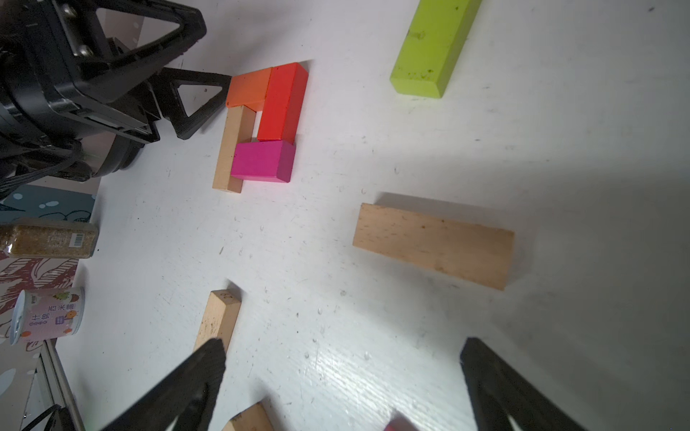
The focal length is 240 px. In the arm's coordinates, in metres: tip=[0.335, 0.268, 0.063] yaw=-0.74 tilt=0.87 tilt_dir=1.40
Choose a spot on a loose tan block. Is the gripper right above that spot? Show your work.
Loose tan block: at (433, 246)
Going straight down, the gripper lands at: (392, 328)
Error right in the picture ≈ 0.029 m
Error up in the picture ≈ 0.041 m
Picture right, in the arm's axes = (cos(yaw), sin(yaw)) = (cos(-0.74), sin(-0.74)) = (0.738, -0.674)
Picture up, in the arm's axes = (-sin(yaw), cos(yaw)) = (0.674, 0.738)
Move = error right · picture right + error up · picture up = 0.029 · (0.738, -0.674) + 0.041 · (0.674, 0.738) = (0.049, 0.011) m
Goal = tip + move = (0.335, 0.268) + (0.049, 0.011) = (0.384, 0.279) m
Length of the move = √(0.049² + 0.011²) = 0.050 m
Lined up (within 0.02 m)? 0.050 ≥ 0.02, so no
